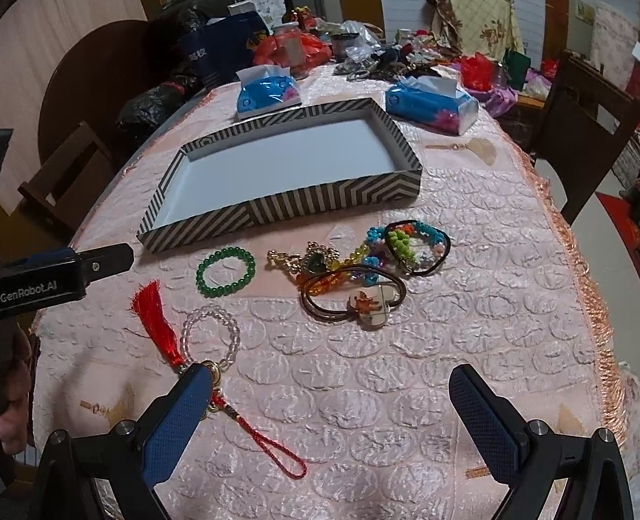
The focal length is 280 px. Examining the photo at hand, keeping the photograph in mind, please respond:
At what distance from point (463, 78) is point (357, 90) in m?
1.41

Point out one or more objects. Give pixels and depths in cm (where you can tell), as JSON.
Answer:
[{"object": "empty striped tray", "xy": [277, 199], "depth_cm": 27.2}, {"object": "red tassel charm", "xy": [155, 322], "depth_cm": 24.5}, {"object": "clear bead bracelet", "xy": [211, 332]}, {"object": "gold chain", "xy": [299, 259]}, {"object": "green bead bracelet", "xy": [225, 270]}]

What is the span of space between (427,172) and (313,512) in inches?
13.90

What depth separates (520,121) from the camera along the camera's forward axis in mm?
1340

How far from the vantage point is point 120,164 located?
0.84m

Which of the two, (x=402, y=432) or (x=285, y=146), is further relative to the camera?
(x=285, y=146)

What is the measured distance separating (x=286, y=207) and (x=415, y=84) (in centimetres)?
31.2

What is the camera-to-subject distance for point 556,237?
0.736 feet

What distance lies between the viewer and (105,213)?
1.392 ft

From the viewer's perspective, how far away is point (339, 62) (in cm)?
70.7

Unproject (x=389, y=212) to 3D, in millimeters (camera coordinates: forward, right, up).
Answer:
(279, 71, 49)

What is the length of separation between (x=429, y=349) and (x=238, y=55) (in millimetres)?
994

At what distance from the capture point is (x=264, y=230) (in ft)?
0.97

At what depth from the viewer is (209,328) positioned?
0.23 m

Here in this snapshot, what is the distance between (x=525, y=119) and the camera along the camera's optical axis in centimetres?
131.7

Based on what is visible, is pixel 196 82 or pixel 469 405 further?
pixel 196 82

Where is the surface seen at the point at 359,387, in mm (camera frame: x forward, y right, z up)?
(182, 27, -89)

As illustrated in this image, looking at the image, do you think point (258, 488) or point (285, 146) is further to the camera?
point (285, 146)
